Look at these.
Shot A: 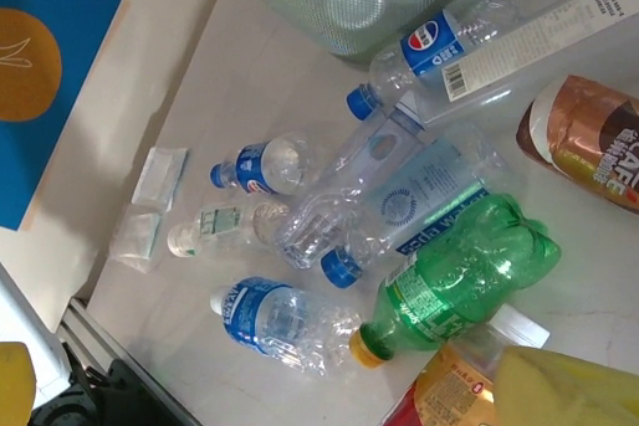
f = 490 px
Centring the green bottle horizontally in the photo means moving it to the left.
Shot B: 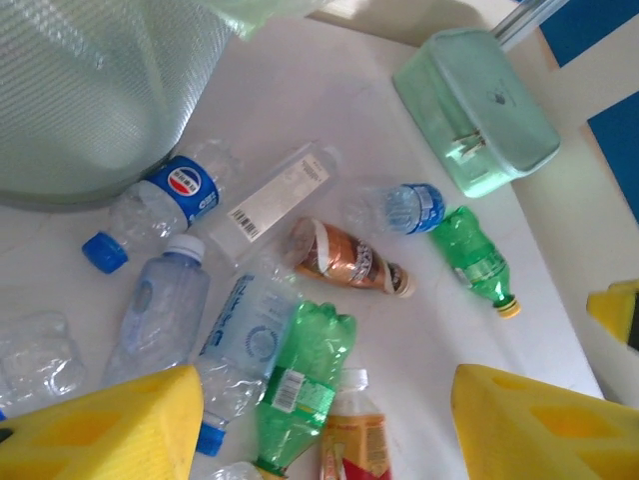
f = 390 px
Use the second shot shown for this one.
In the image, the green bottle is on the right.
